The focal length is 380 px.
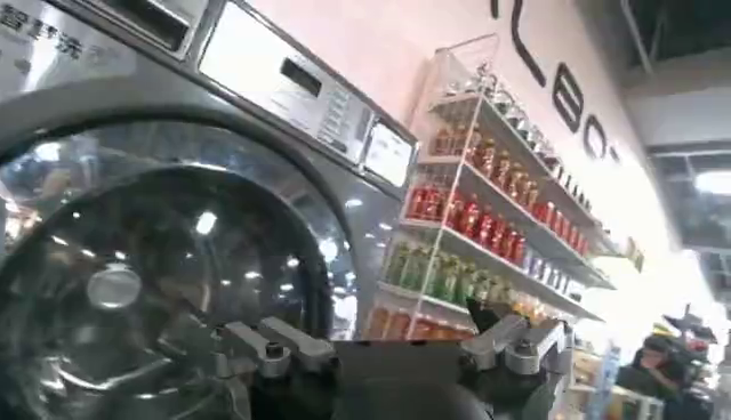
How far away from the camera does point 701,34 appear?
3.889 m

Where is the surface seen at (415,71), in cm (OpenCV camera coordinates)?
(23.5, -75.9, 196.2)

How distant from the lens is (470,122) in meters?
1.691

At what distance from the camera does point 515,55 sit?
260.1cm

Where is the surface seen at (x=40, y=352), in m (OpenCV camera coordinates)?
(-0.381, 0.156, 0.433)

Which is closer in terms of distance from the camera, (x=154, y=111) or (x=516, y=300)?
(x=154, y=111)

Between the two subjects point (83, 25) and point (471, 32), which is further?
point (471, 32)

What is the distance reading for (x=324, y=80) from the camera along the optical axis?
594 mm

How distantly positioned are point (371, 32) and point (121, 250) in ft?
5.203

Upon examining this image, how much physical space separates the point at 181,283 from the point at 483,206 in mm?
1823

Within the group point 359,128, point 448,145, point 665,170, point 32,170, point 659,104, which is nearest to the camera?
point 32,170

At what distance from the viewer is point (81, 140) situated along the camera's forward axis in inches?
16.69

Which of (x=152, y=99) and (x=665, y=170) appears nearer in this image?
(x=152, y=99)

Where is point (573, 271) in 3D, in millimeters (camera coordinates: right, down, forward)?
(1767, 464, 3259)

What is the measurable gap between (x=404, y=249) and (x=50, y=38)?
5.119ft

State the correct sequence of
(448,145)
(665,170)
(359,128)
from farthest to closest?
(665,170), (448,145), (359,128)

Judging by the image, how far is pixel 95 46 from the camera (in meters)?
0.421

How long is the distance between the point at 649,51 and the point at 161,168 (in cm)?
485.7

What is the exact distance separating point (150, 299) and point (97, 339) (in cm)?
7.2

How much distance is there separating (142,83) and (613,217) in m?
4.997

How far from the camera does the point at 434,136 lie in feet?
6.395

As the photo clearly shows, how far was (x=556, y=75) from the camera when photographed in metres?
3.042

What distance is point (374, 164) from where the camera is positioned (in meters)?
0.677
